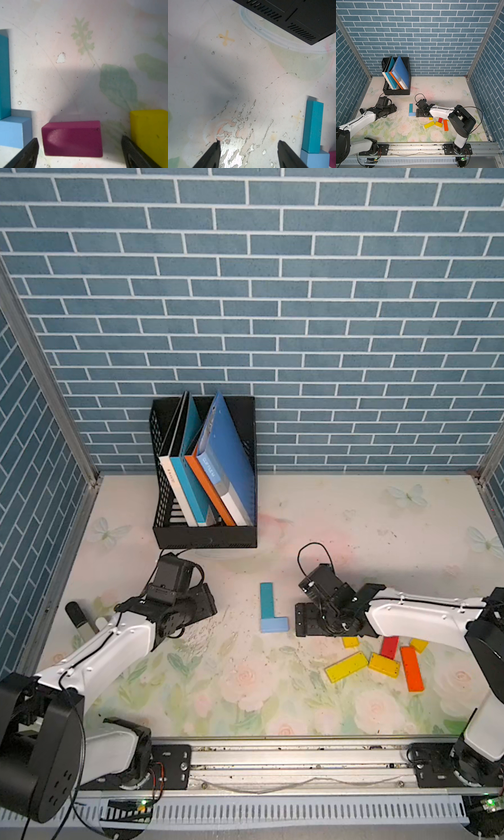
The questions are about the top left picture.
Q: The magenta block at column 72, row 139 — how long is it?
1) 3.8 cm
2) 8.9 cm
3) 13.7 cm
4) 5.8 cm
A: 4
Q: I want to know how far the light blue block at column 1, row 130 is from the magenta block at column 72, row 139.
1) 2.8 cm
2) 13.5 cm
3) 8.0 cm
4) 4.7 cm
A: 3
